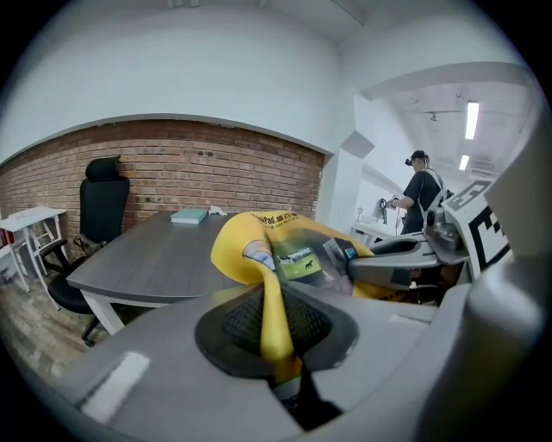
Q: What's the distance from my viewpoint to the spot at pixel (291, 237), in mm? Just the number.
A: 171
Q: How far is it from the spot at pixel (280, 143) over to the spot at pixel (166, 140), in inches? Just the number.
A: 35.4
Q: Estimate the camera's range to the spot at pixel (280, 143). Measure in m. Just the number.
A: 1.034
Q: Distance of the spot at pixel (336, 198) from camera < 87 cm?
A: no
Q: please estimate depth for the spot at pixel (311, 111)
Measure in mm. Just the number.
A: 930
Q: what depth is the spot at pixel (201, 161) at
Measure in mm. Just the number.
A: 827
